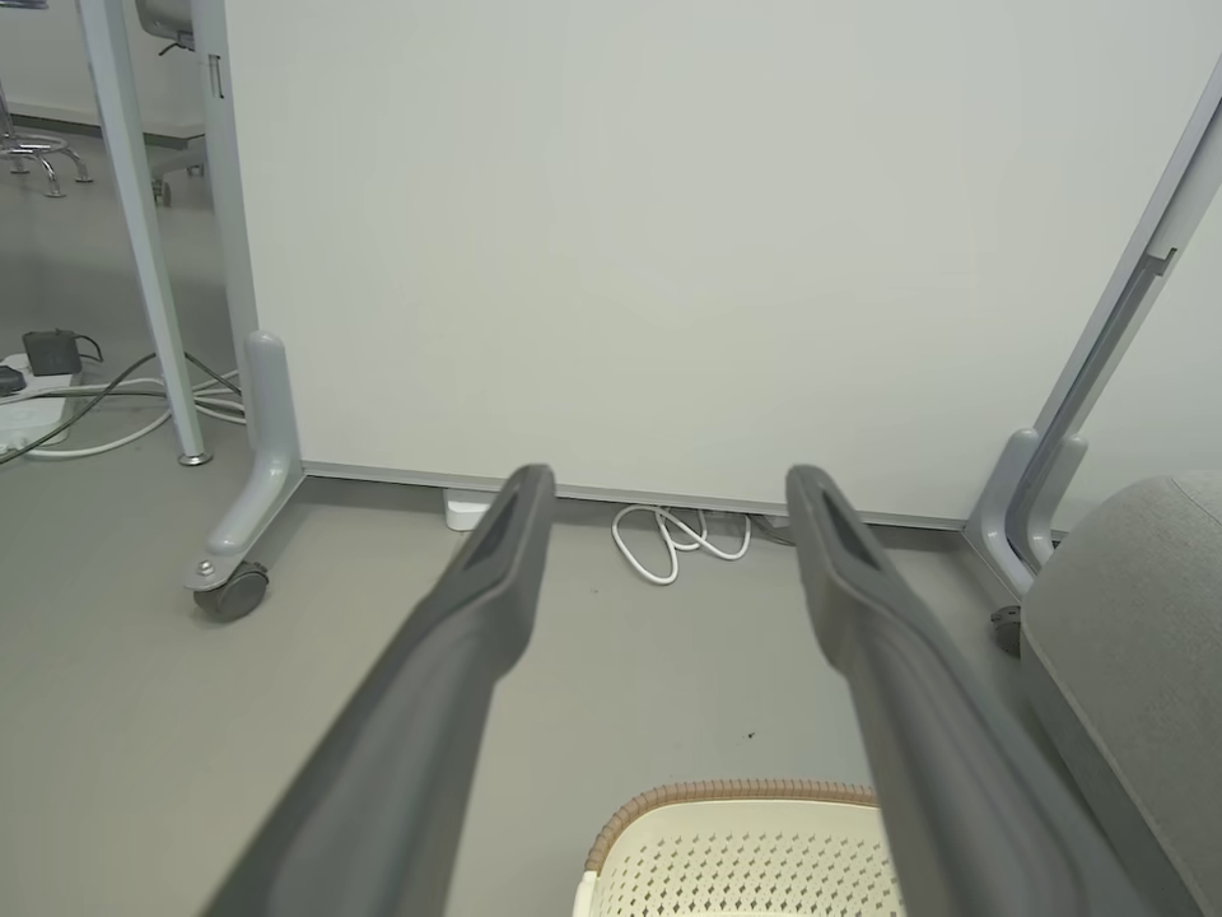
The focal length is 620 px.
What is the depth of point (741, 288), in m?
0.695
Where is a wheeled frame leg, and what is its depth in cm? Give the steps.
Location: (225, 581)
Opposite edges: (221, 619), (286, 361)
Apparent size = sqrt((286 - 221)^2 + (619 - 361)^2) = 266 px
Real size: about 28.1 cm
Distance = focal length * real size / apparent size = 620 * 28.1 / 266 = 65.5 cm
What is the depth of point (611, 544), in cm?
84.4
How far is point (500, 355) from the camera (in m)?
0.707
